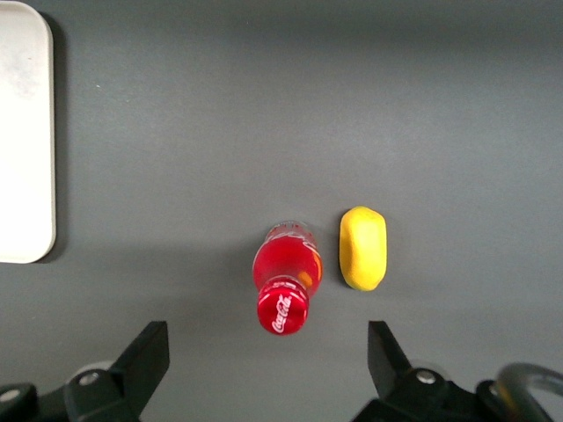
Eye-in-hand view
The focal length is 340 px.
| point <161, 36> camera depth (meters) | 0.344 |
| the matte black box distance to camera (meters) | Matte black box not found. |
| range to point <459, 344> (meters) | 0.364 |
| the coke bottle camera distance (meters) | 0.187 |
